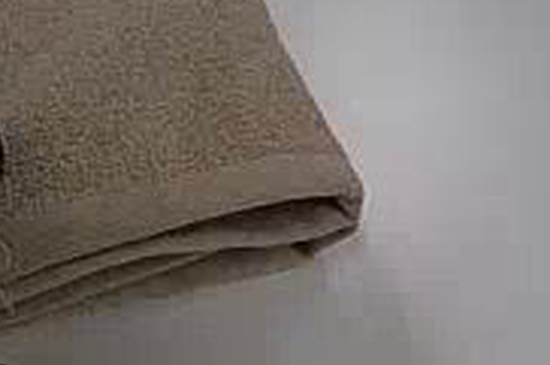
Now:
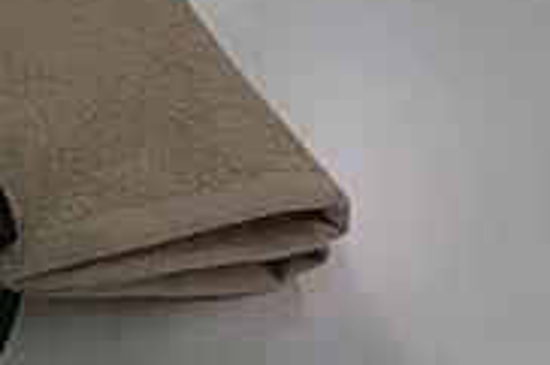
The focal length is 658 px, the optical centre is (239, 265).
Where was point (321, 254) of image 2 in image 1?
moved
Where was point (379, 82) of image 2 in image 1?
[460, 14]
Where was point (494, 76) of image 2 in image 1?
out of view
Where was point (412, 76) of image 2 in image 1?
[493, 7]
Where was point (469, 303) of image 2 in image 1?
out of view
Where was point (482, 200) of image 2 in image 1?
out of view
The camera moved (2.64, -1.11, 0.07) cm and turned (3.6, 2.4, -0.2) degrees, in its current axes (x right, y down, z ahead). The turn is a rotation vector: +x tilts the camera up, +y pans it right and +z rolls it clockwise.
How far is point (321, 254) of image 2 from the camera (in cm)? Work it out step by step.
Match in image 1: it moved, so can't triangulate
Estimated depth ≈ 25.7 cm
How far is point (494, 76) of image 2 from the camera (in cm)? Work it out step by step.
Match in image 1: out of view, so can't triangulate
Estimated depth ≈ 38.2 cm
